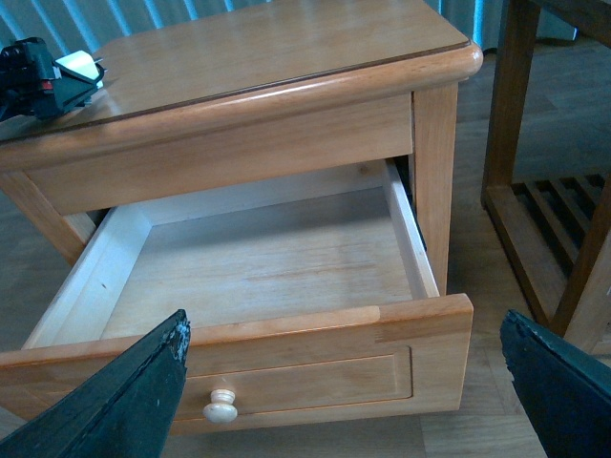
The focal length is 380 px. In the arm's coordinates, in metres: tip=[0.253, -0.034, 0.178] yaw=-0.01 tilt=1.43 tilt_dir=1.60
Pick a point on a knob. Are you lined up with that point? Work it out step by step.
Knob: pixel (221, 405)
Spot straight below the gripper: below the picture
Gap right in the picture ≈ -0.109 m
Gap up in the picture ≈ 0.072 m
Picture right, in the arm's axes = (cos(yaw), sin(yaw)) = (cos(-0.01), sin(-0.01)) = (1.000, -0.010)
Picture up, in the arm's axes = (-sin(yaw), cos(yaw)) = (0.010, 1.000)
Move = gap right · picture right + gap up · picture up = -0.109 · (1.000, -0.010) + 0.072 · (0.010, 1.000) = (-0.108, 0.073) m
Target = tip + move = (0.253, -0.034) + (-0.108, 0.073) = (0.145, 0.039) m
Distance to move = √((-0.108)² + 0.073²) = 0.130 m
Lined up (within 0.02 m)? 0.130 ≥ 0.02, so no
